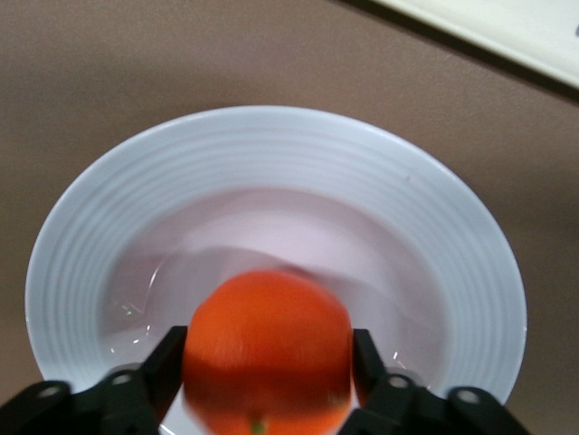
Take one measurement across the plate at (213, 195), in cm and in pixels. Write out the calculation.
Real size ≈ 19.0 cm
Edges: (35, 244), (514, 257)
Size in the image = √((514 - 35)² + (257 - 244)²) = 479 px
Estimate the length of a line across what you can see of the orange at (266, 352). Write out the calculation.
Real size ≈ 6.3 cm
Edges: (184, 352), (350, 352)
Size in the image = 350 - 184 = 166 px
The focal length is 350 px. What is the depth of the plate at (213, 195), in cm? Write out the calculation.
Depth = focal length · real size / size in the image = 350 · 19.0 / 479 = 13.9 cm
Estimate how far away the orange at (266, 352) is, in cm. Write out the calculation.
Depth = focal length · real size / size in the image = 350 · 6.3 / 166 = 13.3 cm
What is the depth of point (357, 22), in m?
0.132
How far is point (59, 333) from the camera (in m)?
0.154
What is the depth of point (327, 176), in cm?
13.7
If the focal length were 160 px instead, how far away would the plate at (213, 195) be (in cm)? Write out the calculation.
Depth = focal length · real size / size in the image = 160 · 19.0 / 479 = 6.3 cm
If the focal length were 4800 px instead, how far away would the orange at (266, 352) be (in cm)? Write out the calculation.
Depth = focal length · real size / size in the image = 4800 · 6.3 / 166 = 182.2 cm
